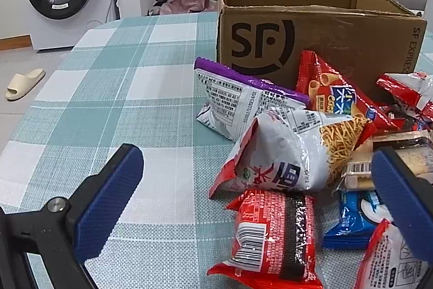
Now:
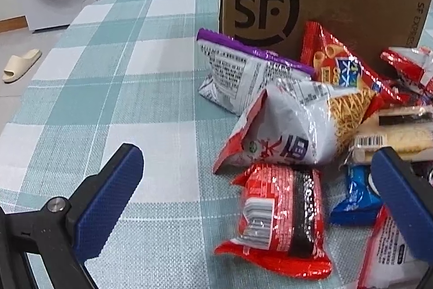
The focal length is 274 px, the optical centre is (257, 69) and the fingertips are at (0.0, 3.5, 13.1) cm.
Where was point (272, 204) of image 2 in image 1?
[264, 228]
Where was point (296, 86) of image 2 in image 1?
[290, 114]
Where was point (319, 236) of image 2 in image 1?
[310, 260]
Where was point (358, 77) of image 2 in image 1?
[352, 104]
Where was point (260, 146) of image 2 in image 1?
[253, 173]
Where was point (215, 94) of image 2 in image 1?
[213, 121]
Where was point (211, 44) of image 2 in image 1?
[208, 73]
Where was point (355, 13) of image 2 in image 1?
[351, 40]
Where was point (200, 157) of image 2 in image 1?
[197, 182]
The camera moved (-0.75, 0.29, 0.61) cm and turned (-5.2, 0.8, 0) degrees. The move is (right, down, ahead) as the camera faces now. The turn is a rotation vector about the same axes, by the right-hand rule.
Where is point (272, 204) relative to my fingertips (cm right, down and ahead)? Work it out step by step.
In image 1: (264, 228)
Lens distortion: significant, but it mostly cancels in the depth
Without the rotation = (264, 228) rotated by (5.2, -0.8, 0) degrees = (260, 196)
Parallax in x = 260 - 272 = -12 px
Pixels from centre = 260 - 257 = 3 px
Depth = (focal length * move right - pixels from centre * move ahead) / parallax = (274 * (-0.75) - 3 * 0.61) / (-12) = (-205.5 - 1.83) / (-12) = -207.33 / (-12) = 17.3 cm
Right of the camera ≈ 1.1 cm
Down from the camera ≈ 9.3 cm
From the fingertips = (right, down, depth) - fingertips = (1.1, 9.3, 17.3) - (0.0, 3.5, 13.1) = (1.1, 5.8, 4.2) cm
Between the fingers? no
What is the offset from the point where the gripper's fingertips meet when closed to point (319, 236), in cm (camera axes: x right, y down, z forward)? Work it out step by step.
In image 1: (310, 260)
Lens distortion: significant, but it mostly cancels in the depth
Without the rotation = (310, 260) rotated by (5.2, -0.8, 0) degrees = (303, 225)
Parallax in x = 303 - 319 = -16 px
Pixels from centre = 303 - 257 = 46 px
Depth = (focal length * move right - pixels from centre * move ahead) / parallax = (274 * (-0.75) - 46 * 0.61) / (-16) = (-205.5 - 28.06) / (-16) = -233.56 / (-16) = 14.6 cm
Right of the camera ≈ 3.9 cm
Down from the camera ≈ 10.6 cm
From the fingertips = (right, down, depth) - fingertips = (3.9, 10.6, 14.6) - (0.0, 3.5, 13.1) = (3.9, 7.1, 1.5) cm
Between the fingers? no
